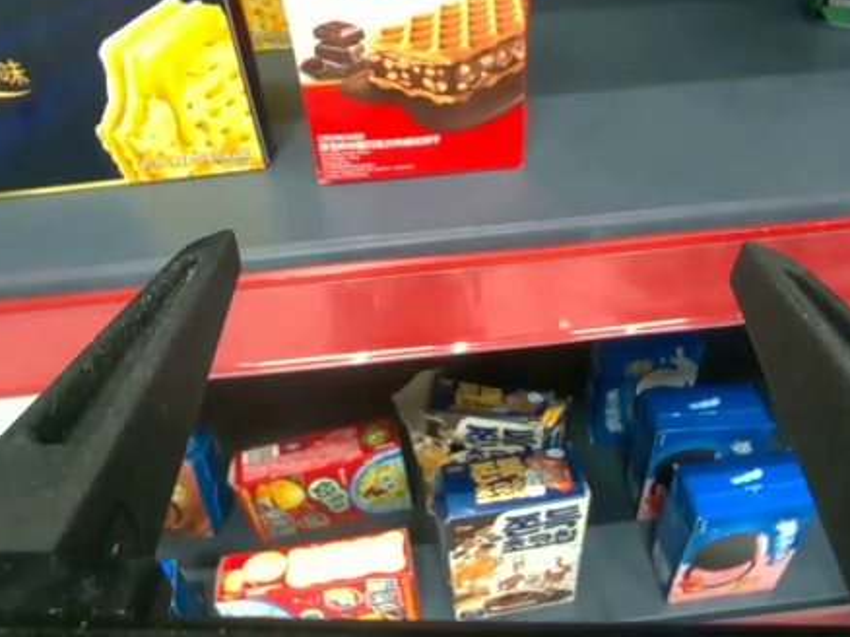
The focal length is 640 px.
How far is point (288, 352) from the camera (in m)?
0.26
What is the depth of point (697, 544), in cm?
47.9
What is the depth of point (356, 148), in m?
0.29
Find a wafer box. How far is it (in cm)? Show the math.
Position in the image: (418, 55)
Endpoints: (295, 60), (526, 60)
Size in the image = 526 - 295 = 231 px
Physical size ~ 9.5 cm
Distance = focal length * physical size / size in the image = 640 * 9.5 / 231 = 26.3 cm
